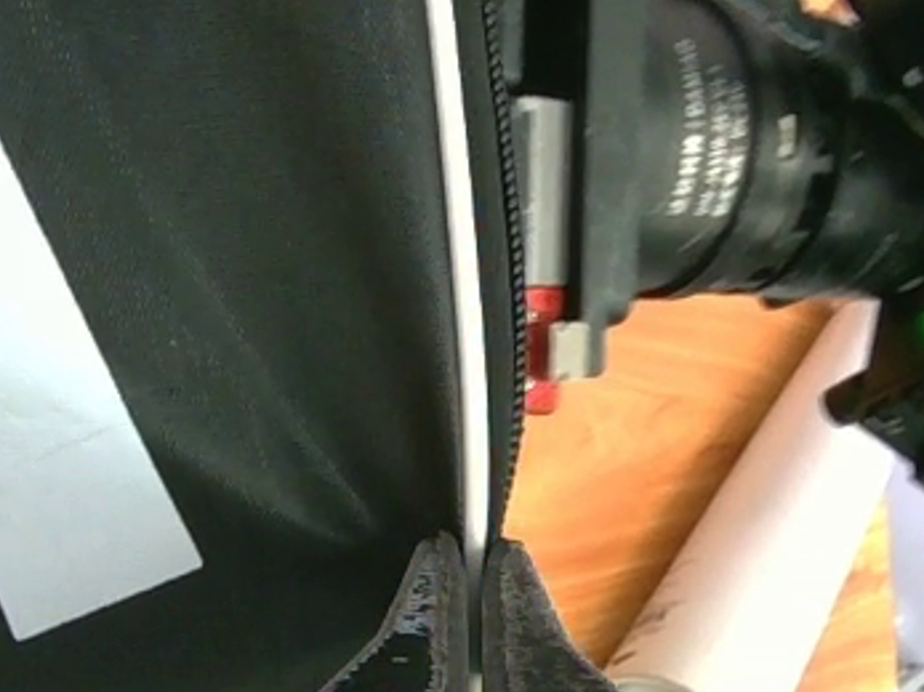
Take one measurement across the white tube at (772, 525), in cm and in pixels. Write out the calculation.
Actual span ~ 6.9 cm
Opposite edges: (720, 492), (848, 572)
Span in the image = sqrt((848 - 720)**2 + (572 - 492)**2) = 151 px
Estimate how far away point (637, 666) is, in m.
0.406
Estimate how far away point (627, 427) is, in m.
0.472
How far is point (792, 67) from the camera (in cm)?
21.2
